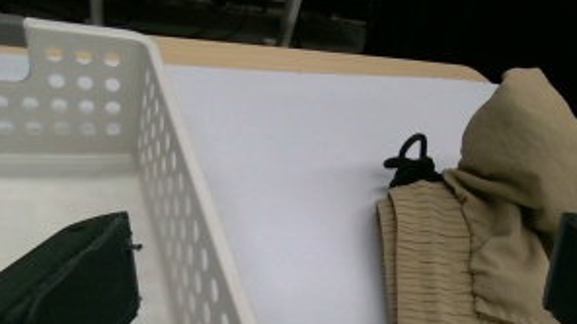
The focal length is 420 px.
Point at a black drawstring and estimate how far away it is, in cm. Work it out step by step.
Position in the image: (408, 161)
Opposite edges: (389, 168), (430, 156)
Apparent size = √((430 - 389)² + (168 - 156)²) = 43 px
True size ≈ 3.3 cm
Depth = focal length · true size / apparent size = 420 · 3.3 / 43 = 32.2 cm
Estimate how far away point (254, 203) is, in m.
0.29
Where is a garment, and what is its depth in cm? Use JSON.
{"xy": [494, 280], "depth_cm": 23.4}
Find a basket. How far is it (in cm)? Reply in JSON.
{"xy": [182, 182], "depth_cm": 19.1}
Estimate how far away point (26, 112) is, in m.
0.25
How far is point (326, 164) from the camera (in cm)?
35.4
